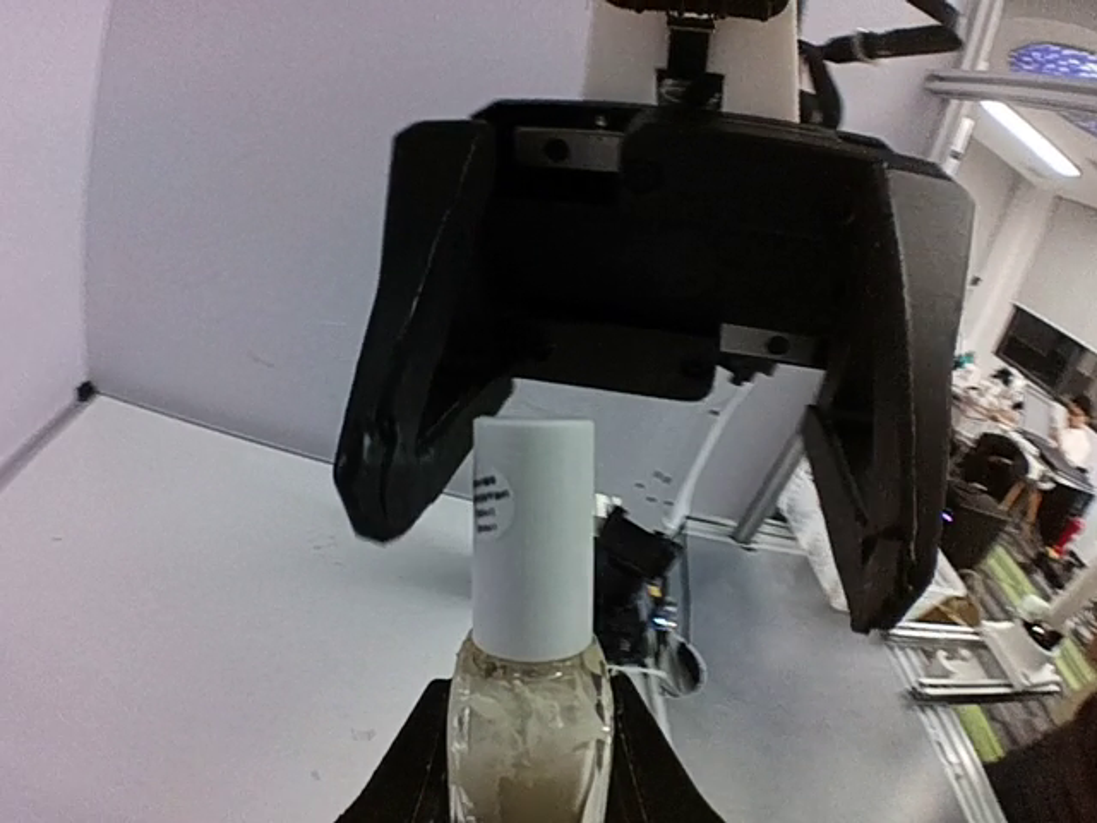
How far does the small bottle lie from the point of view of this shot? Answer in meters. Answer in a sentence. Along the camera's viewing axis, the small bottle is 0.067m out.
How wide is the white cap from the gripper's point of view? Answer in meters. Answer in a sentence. The real width of the white cap is roughly 0.015m.
